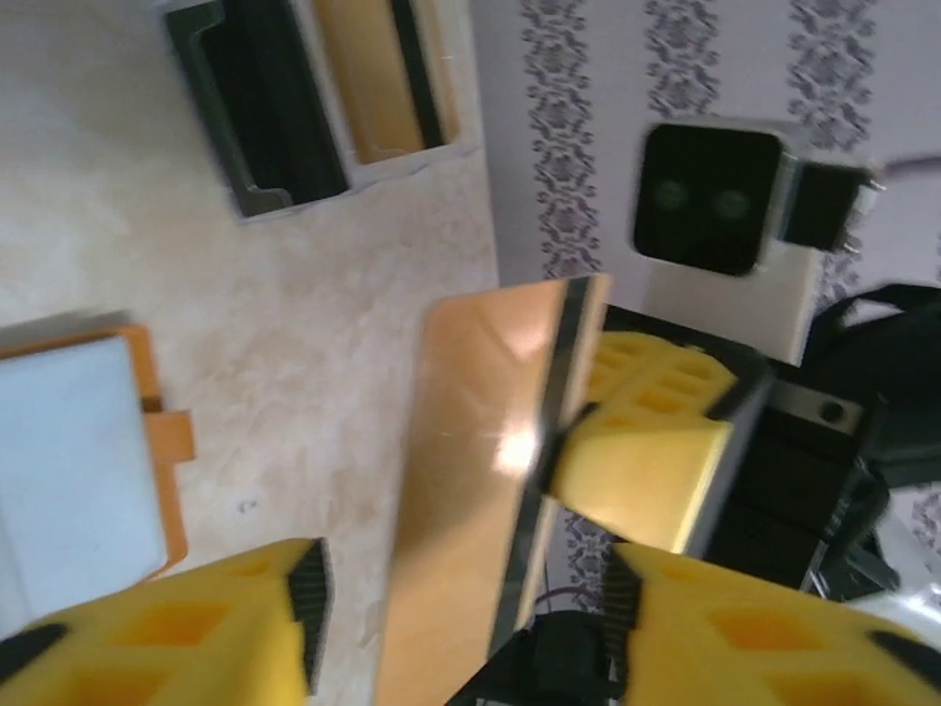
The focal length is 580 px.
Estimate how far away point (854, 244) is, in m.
0.582
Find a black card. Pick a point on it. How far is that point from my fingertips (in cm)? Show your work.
Where the fingertips would meet: at (465, 569), depth ~ 9.4 cm
Black card: at (272, 103), depth ~ 26.2 cm
Forward = object depth - fingertip depth = 26.2 - 9.4 = 16.8 cm
Right of the fingertips ~ -8.7 cm
Down from the fingertips ~ -15.0 cm
Straight-line distance = sqrt(forward**2 + right**2 + down**2) = sqrt(16.8**2 + (-8.7)**2 + (-15.0)**2) = 24.1 cm
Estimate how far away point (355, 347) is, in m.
0.390
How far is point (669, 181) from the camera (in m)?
0.173
